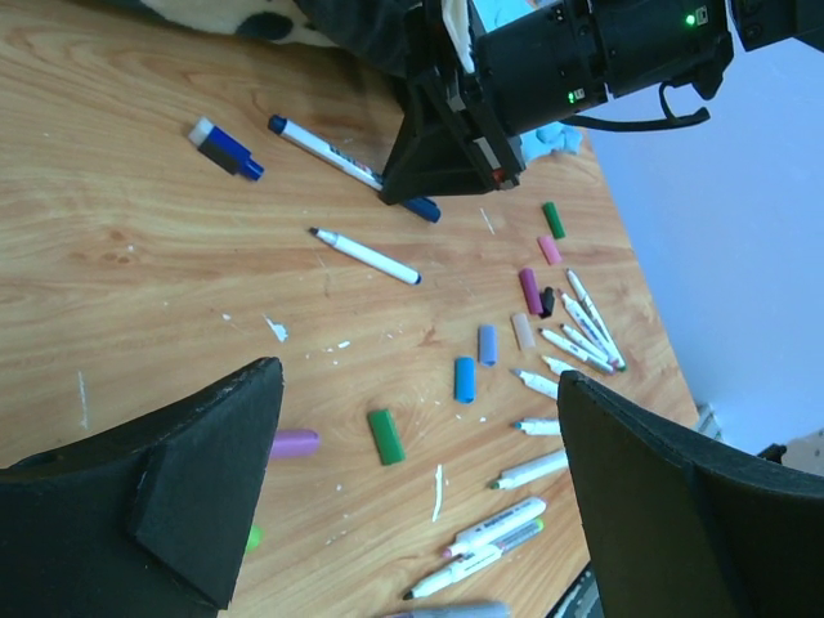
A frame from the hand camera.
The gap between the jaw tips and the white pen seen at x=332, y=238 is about 174 millimetres.
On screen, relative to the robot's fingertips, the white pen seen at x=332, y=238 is higher.
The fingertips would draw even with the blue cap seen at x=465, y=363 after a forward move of 119 millimetres.
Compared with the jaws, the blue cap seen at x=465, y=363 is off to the right.
